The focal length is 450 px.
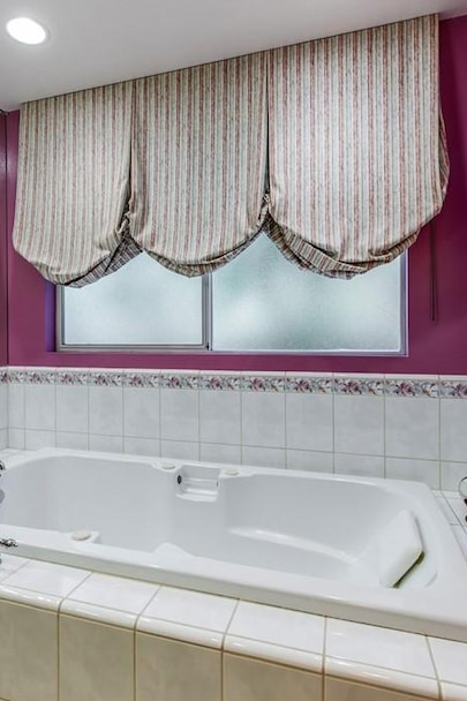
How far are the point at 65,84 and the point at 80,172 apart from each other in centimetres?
43

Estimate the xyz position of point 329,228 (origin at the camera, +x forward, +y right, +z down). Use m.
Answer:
(1.81, 0.38, -0.50)

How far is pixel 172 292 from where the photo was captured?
2.27 m

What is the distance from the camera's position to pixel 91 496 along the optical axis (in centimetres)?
213

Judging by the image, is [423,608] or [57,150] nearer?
[423,608]

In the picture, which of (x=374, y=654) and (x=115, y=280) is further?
(x=115, y=280)

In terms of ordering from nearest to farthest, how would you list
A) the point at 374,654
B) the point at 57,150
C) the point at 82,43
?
1. the point at 374,654
2. the point at 82,43
3. the point at 57,150

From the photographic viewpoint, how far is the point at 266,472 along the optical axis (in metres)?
2.01

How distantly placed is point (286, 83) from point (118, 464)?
1.84 meters

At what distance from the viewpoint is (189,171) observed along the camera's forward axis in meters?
1.96

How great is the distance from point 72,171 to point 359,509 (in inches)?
78.9

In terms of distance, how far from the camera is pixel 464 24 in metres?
1.72

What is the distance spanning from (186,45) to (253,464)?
185cm

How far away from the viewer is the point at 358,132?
177 cm

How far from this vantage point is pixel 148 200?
2029 millimetres

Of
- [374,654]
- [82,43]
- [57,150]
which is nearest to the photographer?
[374,654]

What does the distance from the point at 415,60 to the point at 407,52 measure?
0.15 ft

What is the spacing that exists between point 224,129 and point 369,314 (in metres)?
1.05

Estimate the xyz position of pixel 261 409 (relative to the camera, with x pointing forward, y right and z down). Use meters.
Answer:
(2.08, 0.11, 0.25)

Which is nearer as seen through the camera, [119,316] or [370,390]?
[370,390]

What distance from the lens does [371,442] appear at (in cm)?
199

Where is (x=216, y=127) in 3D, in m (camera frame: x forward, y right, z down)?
(1.92, -0.08, -1.01)

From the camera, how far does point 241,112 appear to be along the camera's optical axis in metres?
1.89
